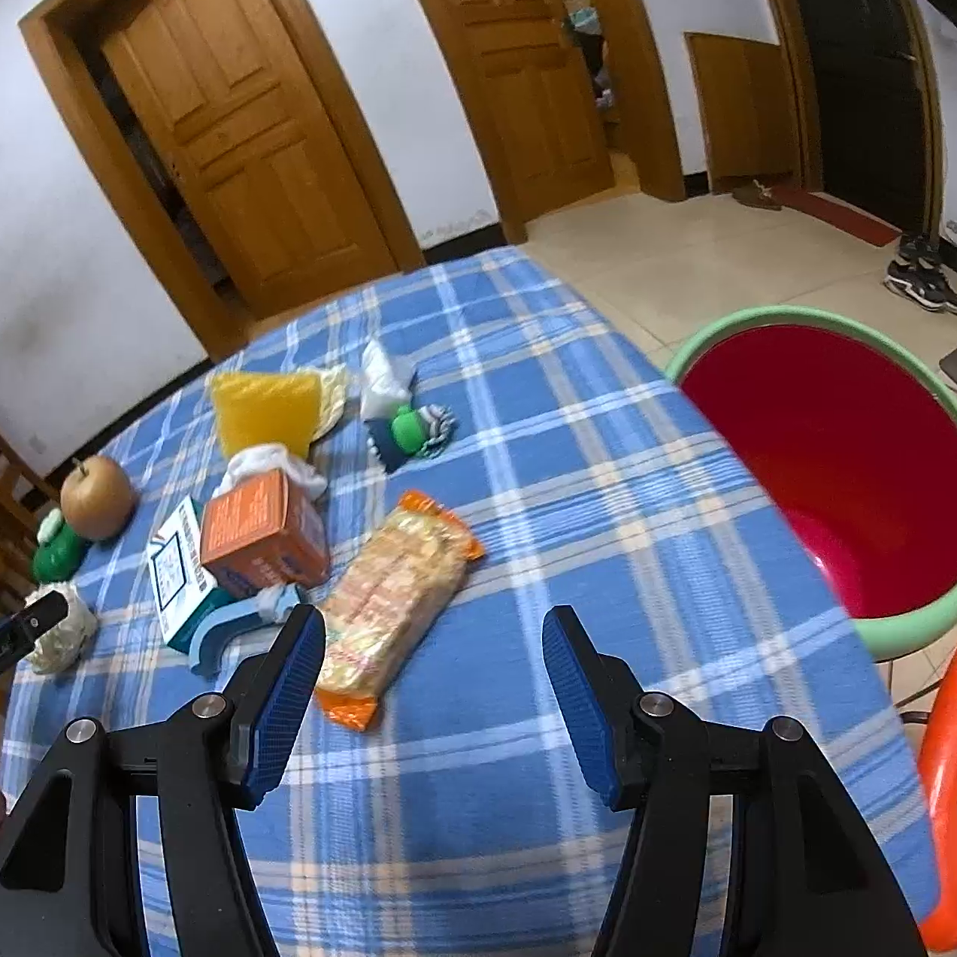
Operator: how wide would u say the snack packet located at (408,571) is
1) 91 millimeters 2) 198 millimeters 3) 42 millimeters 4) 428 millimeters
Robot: 3
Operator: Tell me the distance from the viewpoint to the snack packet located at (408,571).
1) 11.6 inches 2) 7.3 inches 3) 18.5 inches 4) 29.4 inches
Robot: 2
